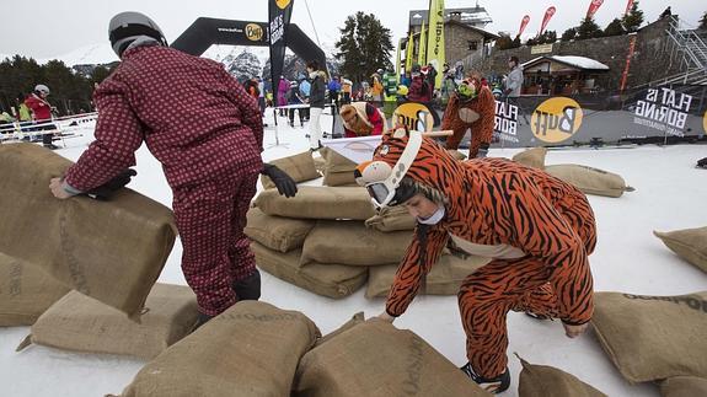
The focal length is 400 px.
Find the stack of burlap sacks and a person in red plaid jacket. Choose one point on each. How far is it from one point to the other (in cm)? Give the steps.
Stack of burlap sacks: at (338, 235), depth ~ 246.2 cm
Person in red plaid jacket: at (186, 153), depth ~ 163.1 cm
Gap in the image plane ~ 72.1 cm
Depth gap = 246.2 - 163.1 = 83.1 cm
Straight-line distance = sqrt(gap in the image plane**2 + depth gap**2) = sqrt(72.1**2 + 83.1**2) = 110.0 cm
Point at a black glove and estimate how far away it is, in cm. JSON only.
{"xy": [112, 186], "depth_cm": 170.9}
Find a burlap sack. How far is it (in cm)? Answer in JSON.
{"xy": [114, 326], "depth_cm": 196.2}
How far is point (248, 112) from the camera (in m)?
1.921
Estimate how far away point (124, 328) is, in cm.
195.4
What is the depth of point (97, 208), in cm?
166.4
